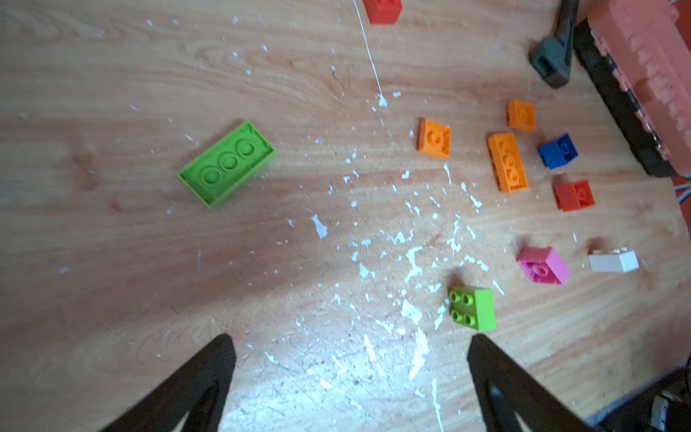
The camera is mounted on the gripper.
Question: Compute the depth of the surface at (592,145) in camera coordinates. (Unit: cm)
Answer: Approx. 36.4 centimetres.

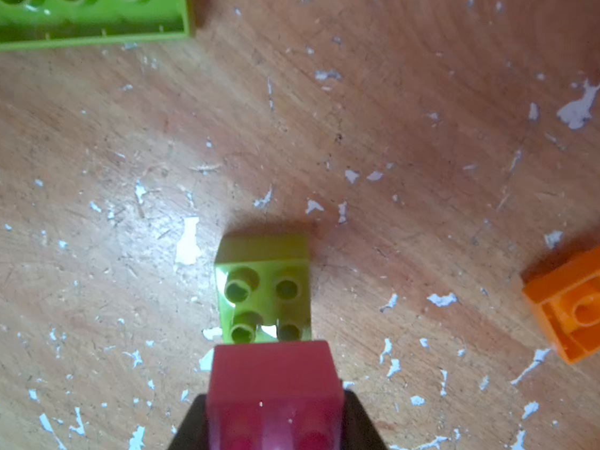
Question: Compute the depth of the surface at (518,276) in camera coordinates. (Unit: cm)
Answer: Approx. 14.8 centimetres.

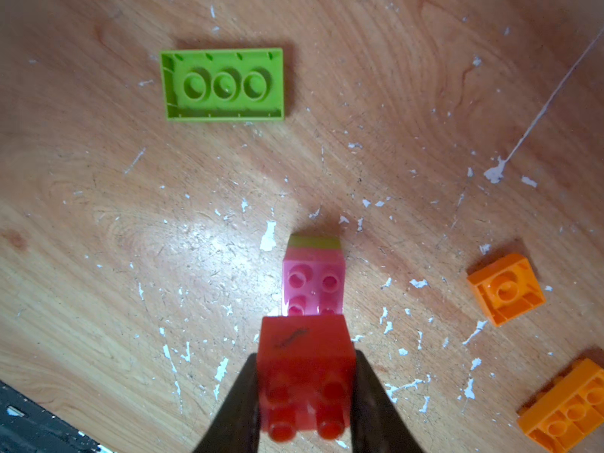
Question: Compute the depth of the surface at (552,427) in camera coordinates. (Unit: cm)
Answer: Approx. 17.8 centimetres.

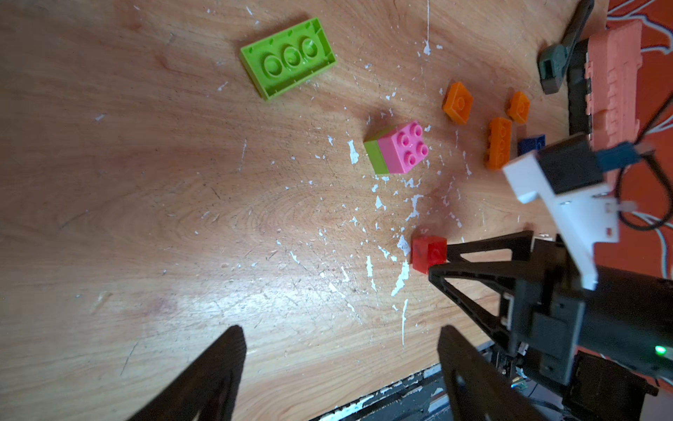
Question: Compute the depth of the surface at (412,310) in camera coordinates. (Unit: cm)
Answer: Approx. 27.2 centimetres.

